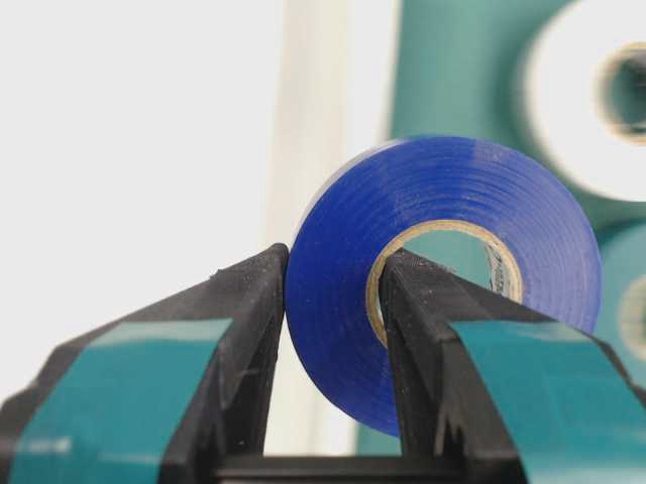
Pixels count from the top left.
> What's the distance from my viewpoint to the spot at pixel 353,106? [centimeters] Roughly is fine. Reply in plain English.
Seen from the camera, the spot at pixel 353,106 lies at a depth of 22 centimeters.
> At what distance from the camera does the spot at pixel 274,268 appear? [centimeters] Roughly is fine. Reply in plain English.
Relative to the camera, the spot at pixel 274,268 sits at a depth of 13 centimeters.
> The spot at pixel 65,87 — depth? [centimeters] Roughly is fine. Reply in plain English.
In this image, the depth of the spot at pixel 65,87 is roughly 24 centimeters.
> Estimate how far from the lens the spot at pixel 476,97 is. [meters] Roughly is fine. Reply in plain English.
In camera coordinates, the spot at pixel 476,97 has a depth of 0.24 meters.
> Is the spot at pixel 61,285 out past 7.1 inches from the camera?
yes
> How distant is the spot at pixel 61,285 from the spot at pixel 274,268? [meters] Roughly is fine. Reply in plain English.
The distance of the spot at pixel 274,268 from the spot at pixel 61,285 is about 0.15 meters.
